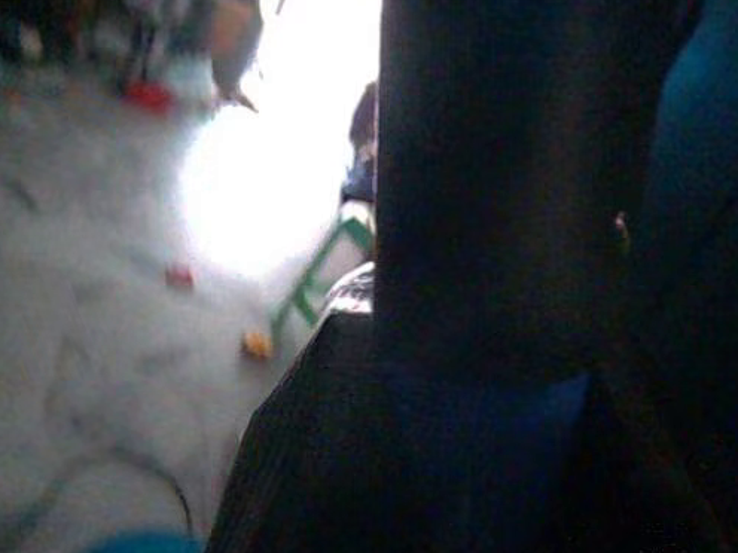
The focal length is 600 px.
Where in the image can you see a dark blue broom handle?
[490, 202]

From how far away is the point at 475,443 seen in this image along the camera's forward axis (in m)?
0.063

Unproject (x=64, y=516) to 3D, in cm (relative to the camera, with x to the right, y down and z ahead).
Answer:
(-46.8, 37.0, 97.1)

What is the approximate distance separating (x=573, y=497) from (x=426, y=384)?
2.3cm

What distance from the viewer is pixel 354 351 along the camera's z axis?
0.065m

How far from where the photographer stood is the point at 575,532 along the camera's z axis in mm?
68

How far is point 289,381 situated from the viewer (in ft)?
0.218

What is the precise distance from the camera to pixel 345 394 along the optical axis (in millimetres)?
63

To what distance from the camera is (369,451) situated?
61 mm

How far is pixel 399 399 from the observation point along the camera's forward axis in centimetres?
6.4

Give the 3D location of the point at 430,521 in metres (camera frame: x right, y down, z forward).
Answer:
(0.007, 0.027, 0.066)

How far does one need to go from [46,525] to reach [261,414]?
106.3 centimetres

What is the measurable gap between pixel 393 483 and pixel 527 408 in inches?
0.62

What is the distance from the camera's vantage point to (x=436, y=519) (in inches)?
2.61
